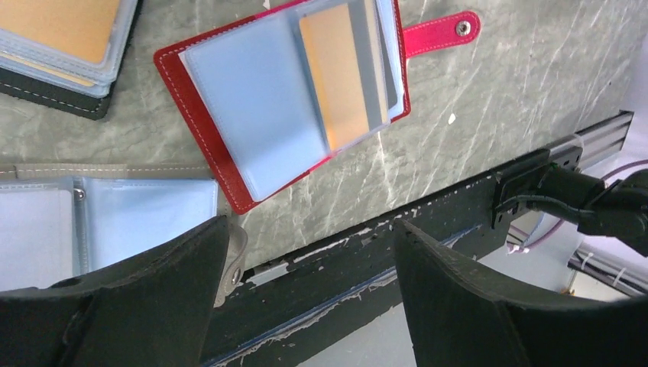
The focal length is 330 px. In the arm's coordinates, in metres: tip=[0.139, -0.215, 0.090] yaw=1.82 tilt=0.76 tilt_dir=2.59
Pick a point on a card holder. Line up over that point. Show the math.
Card holder: at (252, 130)
Where the gripper would land: (250, 179)
Offset right in the picture ≈ 0.003 m
Offset up in the picture ≈ 0.029 m
Picture right, in the arm's axes = (cos(yaw), sin(yaw)) = (cos(1.82), sin(1.82)) = (-0.247, 0.969)
Picture up, in the arm's axes = (-sin(yaw), cos(yaw)) = (-0.969, -0.247)
Move = offset right × picture right + offset up × picture up = 0.003 × (-0.247, 0.969) + 0.029 × (-0.969, -0.247) = (-0.029, -0.004) m
Target = tip + move = (0.139, -0.215) + (-0.029, -0.004) = (0.110, -0.219) m
Length of the move = √((-0.029)² + (-0.004)²) = 0.029 m
Lined up to begin with (within 0.02 m)? 0.029 ≥ 0.02, so no
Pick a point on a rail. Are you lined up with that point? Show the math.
Rail: at (428, 214)
Where the gripper would land: (250, 179)
Offset right in the picture ≈ 0.192 m
Offset up in the picture ≈ -0.082 m
Picture right, in the arm's axes = (cos(yaw), sin(yaw)) = (cos(1.82), sin(1.82)) = (-0.247, 0.969)
Picture up, in the arm's axes = (-sin(yaw), cos(yaw)) = (-0.969, -0.247)
Move = offset right × picture right + offset up × picture up = 0.192 × (-0.247, 0.969) + (-0.082) × (-0.969, -0.247) = (0.032, 0.206) m
Target = tip + move = (0.139, -0.215) + (0.032, 0.206) = (0.171, -0.009) m
Length of the move = √(0.032² + 0.206²) = 0.208 m
Lined up (within 0.02 m)? 0.208 ≥ 0.02, so no
